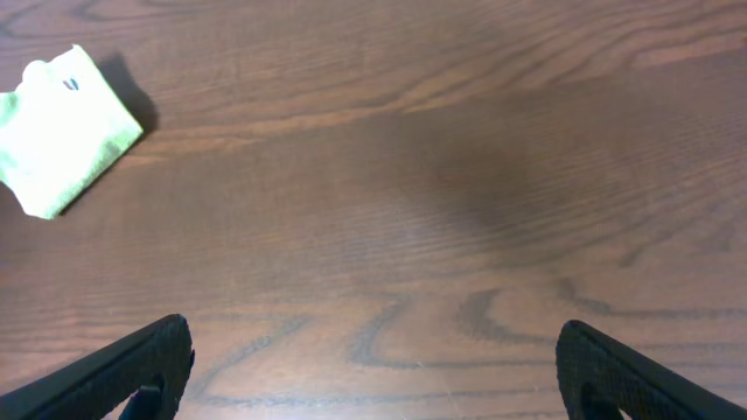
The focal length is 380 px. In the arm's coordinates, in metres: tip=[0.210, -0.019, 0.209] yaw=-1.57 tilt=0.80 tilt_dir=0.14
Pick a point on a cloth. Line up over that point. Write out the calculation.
Cloth: pixel (71, 128)
Where the gripper would land: (409, 351)
Error right in the picture ≈ -0.321 m
Error up in the picture ≈ 0.199 m
Picture right, in the arm's axes = (cos(yaw), sin(yaw)) = (cos(-1.57), sin(-1.57)) = (0.001, -1.000)
Picture up, in the arm's axes = (-sin(yaw), cos(yaw)) = (1.000, 0.001)
Move = error right * picture right + error up * picture up = -0.321 * (0.001, -1.000) + 0.199 * (1.000, 0.001) = (0.199, 0.321) m
New position = tip + move = (0.210, -0.019) + (0.199, 0.321) = (0.409, 0.302) m
Distance to move = sqrt(0.199^2 + 0.321^2) = 0.378 m
Lined up before moving (within 0.02 m)? 0.378 >= 0.02, so no
